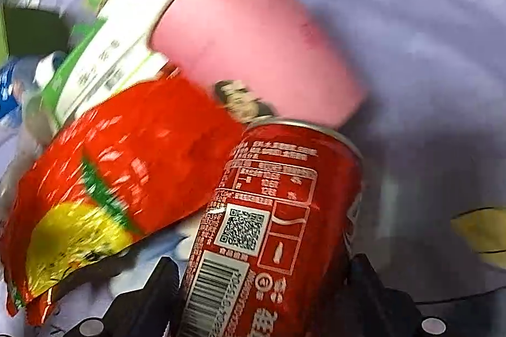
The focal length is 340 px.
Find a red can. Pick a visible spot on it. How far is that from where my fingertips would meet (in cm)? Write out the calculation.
Where the fingertips would meet: pixel (266, 270), depth ≈ 12.9 cm
Red can: pixel (267, 262), depth ≈ 9.7 cm
Ahead = object depth - fingertip depth = 9.7 - 12.9 = -3.2 cm
Right of the fingertips ≈ 0.0 cm
Down from the fingertips ≈ -1.1 cm
Total distance = √(ahead² + right² + down²) = √((-3.2)² + 0.0² + (-1.1)²) = 3.4 cm
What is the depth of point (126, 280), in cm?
18.0
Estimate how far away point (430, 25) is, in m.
0.174
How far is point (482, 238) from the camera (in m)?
0.127
